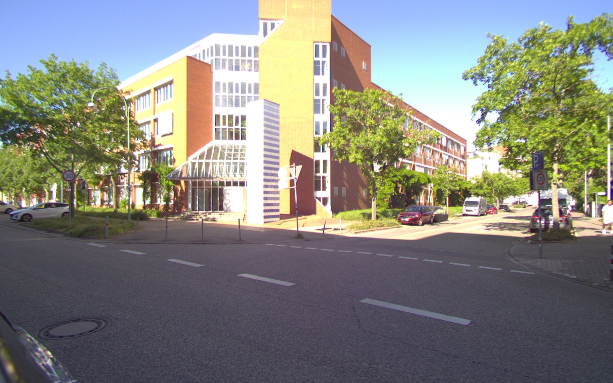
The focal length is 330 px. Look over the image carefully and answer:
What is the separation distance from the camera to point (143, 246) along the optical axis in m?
12.0

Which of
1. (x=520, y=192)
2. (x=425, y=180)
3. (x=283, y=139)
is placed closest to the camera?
(x=283, y=139)

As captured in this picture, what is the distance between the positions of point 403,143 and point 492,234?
6.88m

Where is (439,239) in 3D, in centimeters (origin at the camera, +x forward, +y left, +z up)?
(1502, -608, -214)

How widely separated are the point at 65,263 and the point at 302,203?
20.9 meters

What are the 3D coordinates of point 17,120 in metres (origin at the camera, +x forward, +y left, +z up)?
(17.88, 16.00, 3.81)

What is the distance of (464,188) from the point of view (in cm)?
6166

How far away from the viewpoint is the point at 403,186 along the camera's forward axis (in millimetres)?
44797

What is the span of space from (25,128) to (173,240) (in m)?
13.1

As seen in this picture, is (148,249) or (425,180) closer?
(148,249)

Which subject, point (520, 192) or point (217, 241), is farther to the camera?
point (520, 192)

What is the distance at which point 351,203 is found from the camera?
34.3 metres

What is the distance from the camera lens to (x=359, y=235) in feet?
57.4

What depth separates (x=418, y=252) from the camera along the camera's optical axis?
10.8 m

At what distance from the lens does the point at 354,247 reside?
12.3 metres

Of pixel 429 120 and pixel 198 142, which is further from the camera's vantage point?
pixel 198 142

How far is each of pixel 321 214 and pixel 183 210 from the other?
13.2 meters

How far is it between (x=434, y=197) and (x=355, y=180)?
26630mm

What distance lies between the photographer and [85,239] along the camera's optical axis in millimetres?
14161

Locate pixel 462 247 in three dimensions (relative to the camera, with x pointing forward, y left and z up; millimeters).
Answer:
(12336, -5842, -2056)

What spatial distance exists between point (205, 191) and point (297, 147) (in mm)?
10751

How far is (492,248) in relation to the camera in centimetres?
1231

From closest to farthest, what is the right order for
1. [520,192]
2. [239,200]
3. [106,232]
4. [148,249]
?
[148,249]
[106,232]
[239,200]
[520,192]
